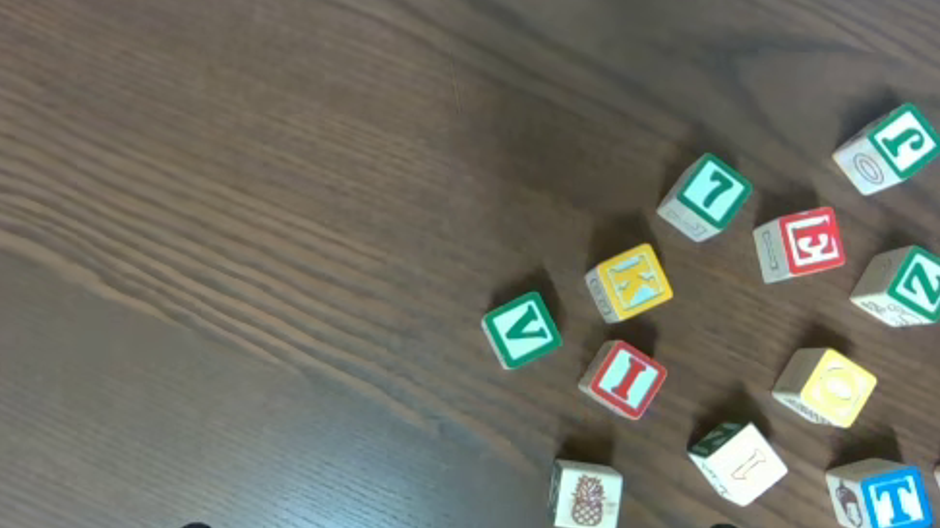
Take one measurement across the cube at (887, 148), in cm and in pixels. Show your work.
Actual size ≈ 3.2 cm
Edge pixels: (870, 126), (909, 177)
Size in the image = √((909 − 870)² + (177 − 126)²) = 64 px
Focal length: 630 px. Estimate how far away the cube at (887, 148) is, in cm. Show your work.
Distance = focal length × actual size ÷ size in the image = 630 × 3.2 ÷ 64 = 31.5 cm
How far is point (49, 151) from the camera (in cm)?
34.9
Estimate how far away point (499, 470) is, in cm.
33.9
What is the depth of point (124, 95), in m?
0.35
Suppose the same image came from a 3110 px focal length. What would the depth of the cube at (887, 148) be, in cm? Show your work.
Distance = focal length × actual size ÷ size in the image = 3110 × 3.2 ÷ 64 = 155.5 cm
